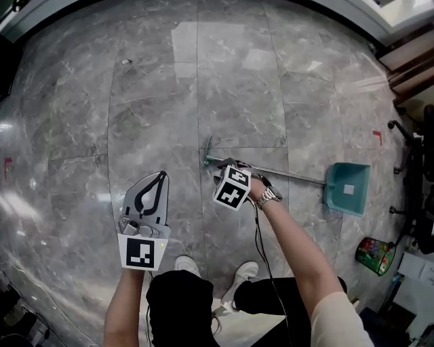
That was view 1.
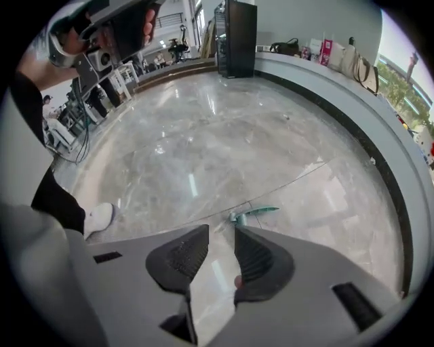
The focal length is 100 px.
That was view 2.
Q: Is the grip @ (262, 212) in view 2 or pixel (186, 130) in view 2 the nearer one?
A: the grip @ (262, 212) in view 2
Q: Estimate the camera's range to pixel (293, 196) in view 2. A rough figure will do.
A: 258mm
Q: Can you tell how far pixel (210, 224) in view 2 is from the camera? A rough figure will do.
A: 241mm
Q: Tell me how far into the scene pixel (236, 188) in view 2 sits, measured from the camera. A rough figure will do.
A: 288mm
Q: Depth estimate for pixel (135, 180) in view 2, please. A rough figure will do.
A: 334mm
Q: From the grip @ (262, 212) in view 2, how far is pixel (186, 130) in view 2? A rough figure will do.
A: 459mm
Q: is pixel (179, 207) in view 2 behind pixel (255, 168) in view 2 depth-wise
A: no
